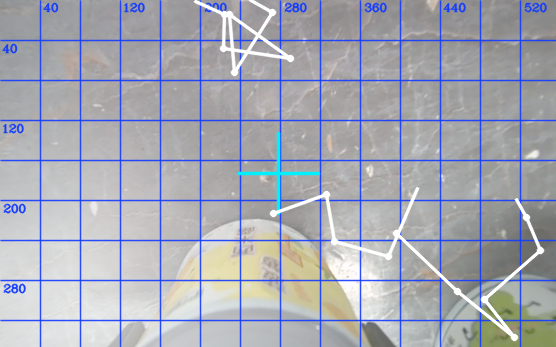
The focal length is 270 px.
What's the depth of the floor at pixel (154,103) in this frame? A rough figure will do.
Its depth is about 111 millimeters.
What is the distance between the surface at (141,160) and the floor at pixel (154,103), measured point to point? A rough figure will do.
About 25 millimeters apart.
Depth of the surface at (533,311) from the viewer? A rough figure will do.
That's 112 millimeters.
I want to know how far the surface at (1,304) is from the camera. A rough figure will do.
113 millimeters, roughly.
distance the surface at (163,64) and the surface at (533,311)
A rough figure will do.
They're about 175 millimeters apart.
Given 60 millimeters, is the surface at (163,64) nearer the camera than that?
Nope
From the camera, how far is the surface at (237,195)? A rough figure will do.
I'd estimate 119 millimeters.
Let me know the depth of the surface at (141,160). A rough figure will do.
113 millimeters from the camera.
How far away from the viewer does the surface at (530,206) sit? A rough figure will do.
132 millimeters or so.
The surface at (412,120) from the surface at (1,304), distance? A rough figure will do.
Estimated: 208 millimeters.
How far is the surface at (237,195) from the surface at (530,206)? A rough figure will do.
Around 132 millimeters.
